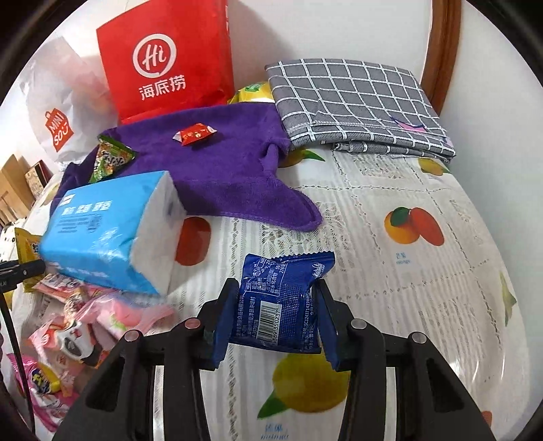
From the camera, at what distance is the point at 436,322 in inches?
4.91

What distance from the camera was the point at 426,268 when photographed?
0.156 meters

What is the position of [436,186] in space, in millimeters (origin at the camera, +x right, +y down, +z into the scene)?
(227, -63, 229)

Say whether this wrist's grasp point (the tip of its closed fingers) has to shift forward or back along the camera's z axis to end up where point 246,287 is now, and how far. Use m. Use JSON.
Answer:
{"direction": "back", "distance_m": 0.025}

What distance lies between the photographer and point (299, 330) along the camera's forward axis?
0.096m

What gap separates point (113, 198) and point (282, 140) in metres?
0.172

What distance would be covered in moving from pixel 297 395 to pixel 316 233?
13.1 centimetres

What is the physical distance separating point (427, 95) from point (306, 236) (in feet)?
1.697

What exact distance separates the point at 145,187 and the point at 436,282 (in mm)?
261

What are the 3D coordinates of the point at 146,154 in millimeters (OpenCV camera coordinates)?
(-206, -121, 269)

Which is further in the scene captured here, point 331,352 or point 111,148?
point 111,148

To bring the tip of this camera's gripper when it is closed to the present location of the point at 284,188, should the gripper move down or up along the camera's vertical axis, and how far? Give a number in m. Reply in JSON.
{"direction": "up", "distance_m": 0.072}

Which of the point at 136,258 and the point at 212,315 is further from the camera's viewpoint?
the point at 136,258

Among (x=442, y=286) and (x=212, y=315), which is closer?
(x=212, y=315)

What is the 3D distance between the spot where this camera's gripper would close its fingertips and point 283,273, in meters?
0.026

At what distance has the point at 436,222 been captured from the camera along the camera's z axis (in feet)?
0.621

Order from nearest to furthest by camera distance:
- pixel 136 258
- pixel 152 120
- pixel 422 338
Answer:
pixel 422 338, pixel 136 258, pixel 152 120

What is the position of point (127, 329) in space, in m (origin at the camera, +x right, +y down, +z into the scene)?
(-0.088, 0.058, 0.090)

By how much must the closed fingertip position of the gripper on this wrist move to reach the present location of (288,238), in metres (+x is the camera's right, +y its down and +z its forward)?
(0.010, -0.030, 0.049)

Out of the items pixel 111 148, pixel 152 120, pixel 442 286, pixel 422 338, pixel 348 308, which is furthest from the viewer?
pixel 152 120

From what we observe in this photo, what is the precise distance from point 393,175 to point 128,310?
308mm

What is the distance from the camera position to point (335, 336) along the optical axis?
6.9 cm

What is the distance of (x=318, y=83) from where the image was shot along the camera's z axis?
0.297 metres

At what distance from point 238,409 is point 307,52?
0.535 m

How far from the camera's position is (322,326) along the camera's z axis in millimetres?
87

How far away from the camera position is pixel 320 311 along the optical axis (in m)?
0.094

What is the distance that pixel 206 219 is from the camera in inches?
7.54
